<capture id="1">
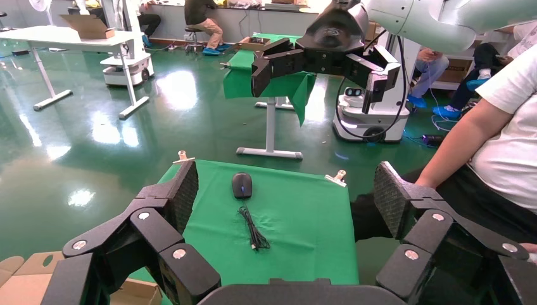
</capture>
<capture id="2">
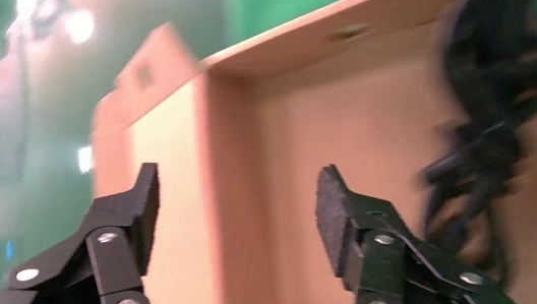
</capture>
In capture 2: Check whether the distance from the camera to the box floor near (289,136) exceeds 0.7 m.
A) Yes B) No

B

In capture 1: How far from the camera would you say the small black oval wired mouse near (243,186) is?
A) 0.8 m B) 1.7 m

A

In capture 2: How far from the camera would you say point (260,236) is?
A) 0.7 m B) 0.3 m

B

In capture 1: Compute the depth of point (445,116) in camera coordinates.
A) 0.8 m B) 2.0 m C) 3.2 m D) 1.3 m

C

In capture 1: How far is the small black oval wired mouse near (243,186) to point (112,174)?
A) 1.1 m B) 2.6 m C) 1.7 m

C

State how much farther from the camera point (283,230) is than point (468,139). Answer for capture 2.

0.1 m.

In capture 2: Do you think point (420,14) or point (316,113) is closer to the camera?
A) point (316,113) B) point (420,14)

B

